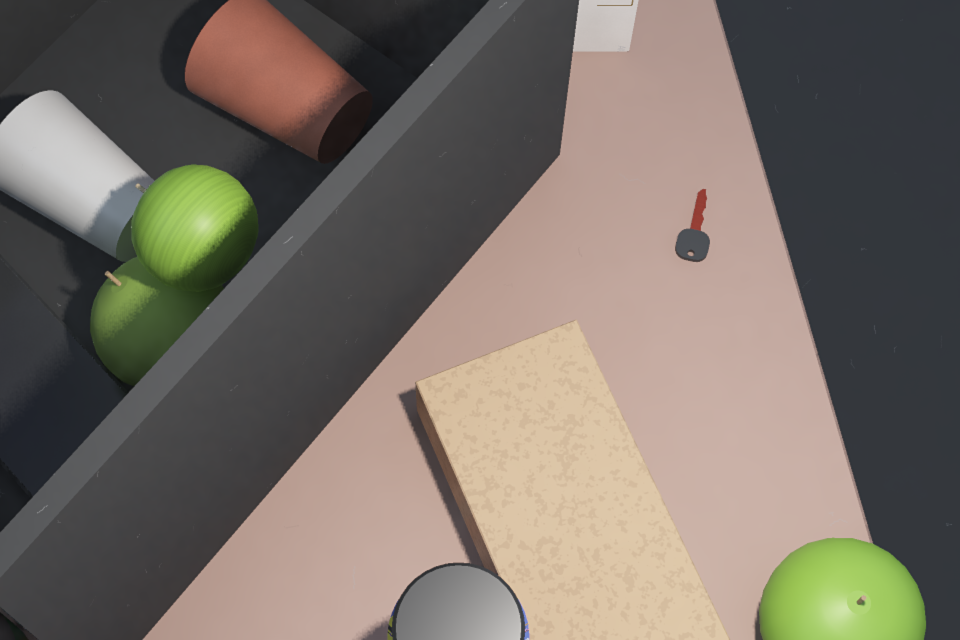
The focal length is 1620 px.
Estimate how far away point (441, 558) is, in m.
0.871
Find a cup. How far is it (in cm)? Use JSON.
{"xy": [70, 172], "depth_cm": 88.7}
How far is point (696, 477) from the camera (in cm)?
89.0
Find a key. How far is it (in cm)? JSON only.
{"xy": [694, 234], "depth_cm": 94.3}
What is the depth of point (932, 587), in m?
1.612
